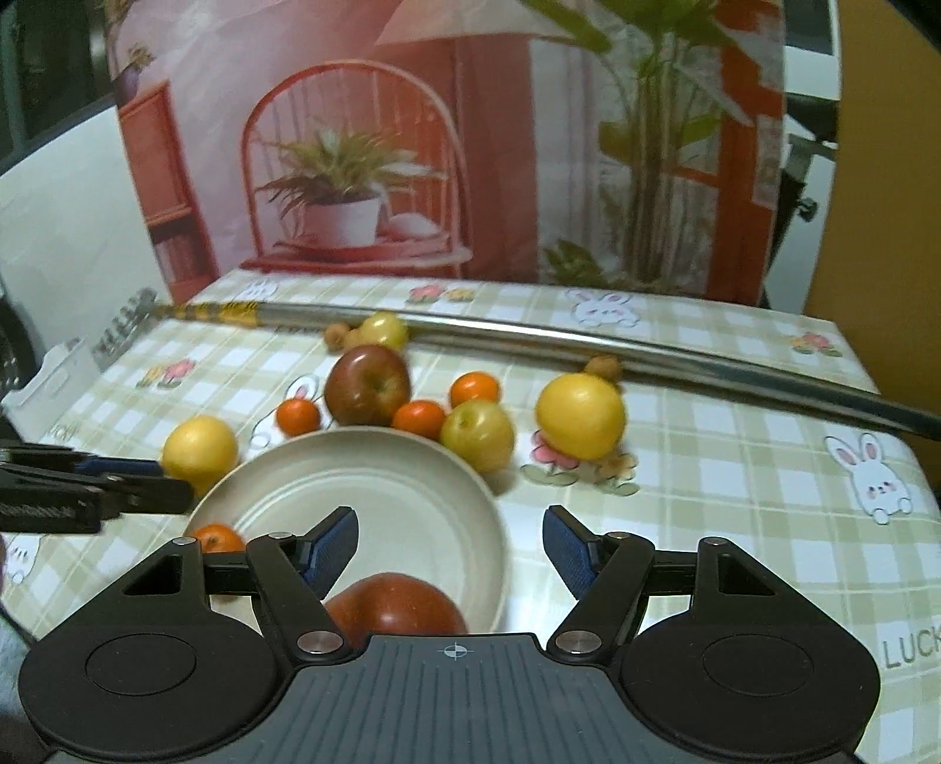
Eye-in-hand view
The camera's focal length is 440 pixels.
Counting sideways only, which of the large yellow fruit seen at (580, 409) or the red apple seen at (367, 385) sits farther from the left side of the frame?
the large yellow fruit

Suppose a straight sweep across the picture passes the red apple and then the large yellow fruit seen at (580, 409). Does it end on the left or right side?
right

